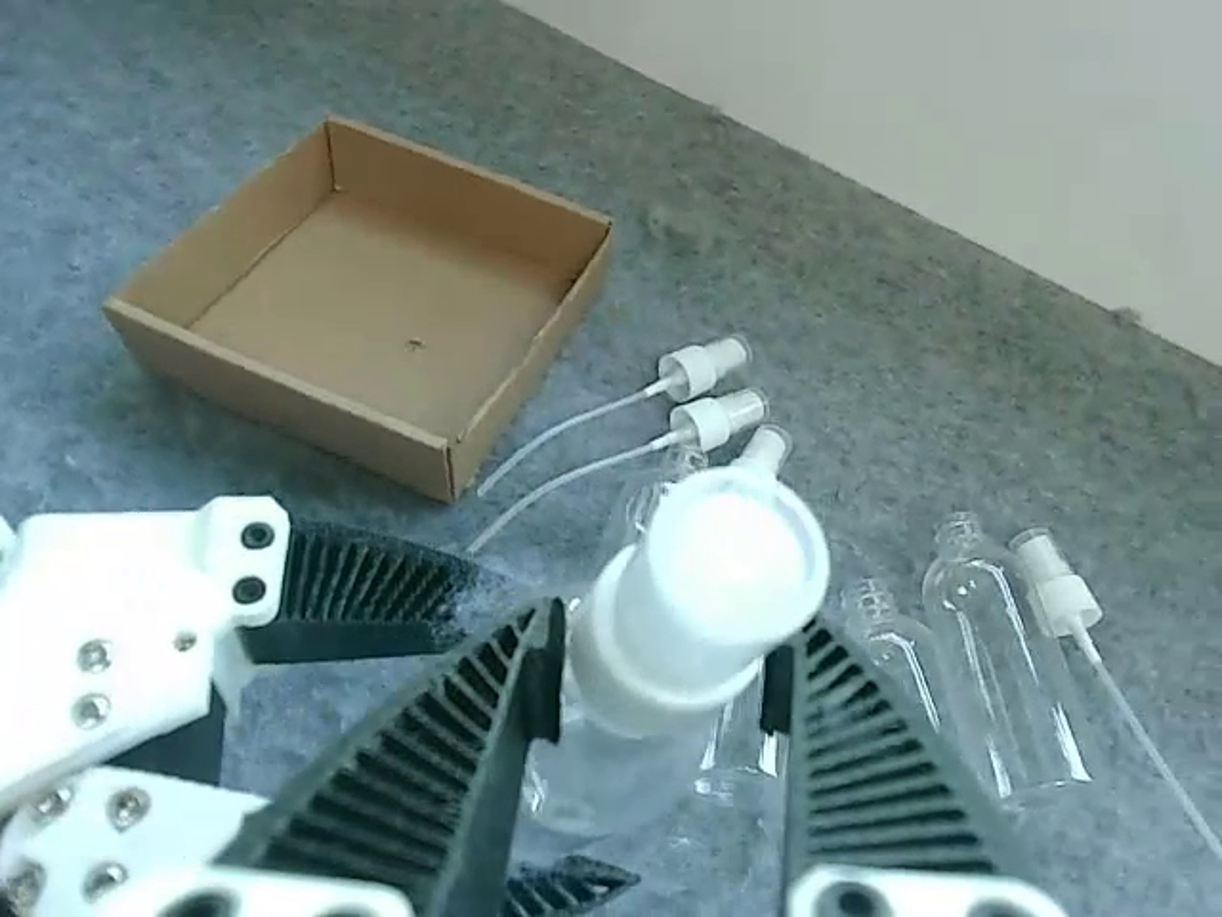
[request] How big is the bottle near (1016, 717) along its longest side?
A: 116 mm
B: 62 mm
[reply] A
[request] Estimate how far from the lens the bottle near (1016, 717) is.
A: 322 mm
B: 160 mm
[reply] A
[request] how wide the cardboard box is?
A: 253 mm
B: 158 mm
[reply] B
